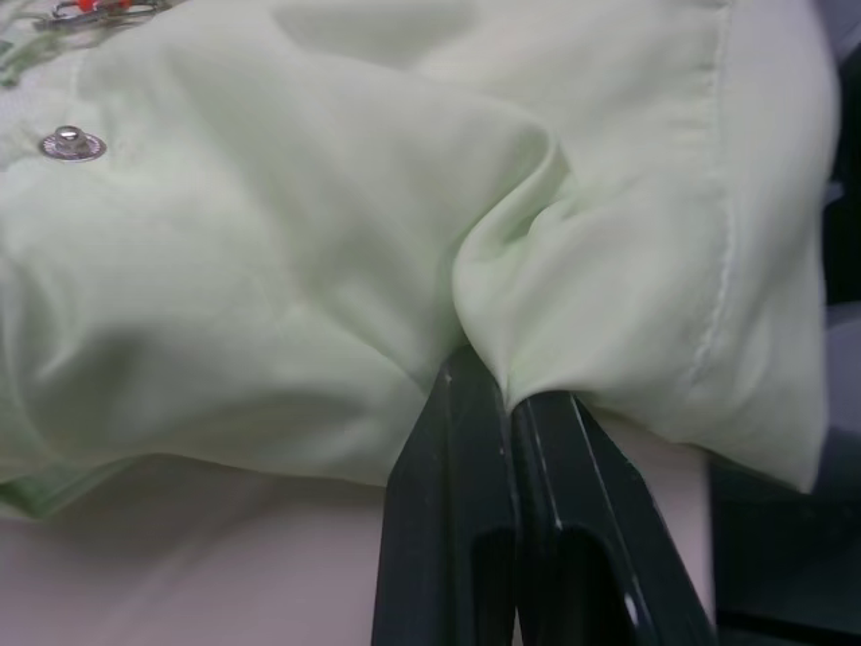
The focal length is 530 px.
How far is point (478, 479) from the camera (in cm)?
6.4
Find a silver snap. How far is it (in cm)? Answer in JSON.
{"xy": [70, 143], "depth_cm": 9.9}
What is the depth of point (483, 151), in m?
0.09
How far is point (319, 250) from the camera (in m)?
0.09
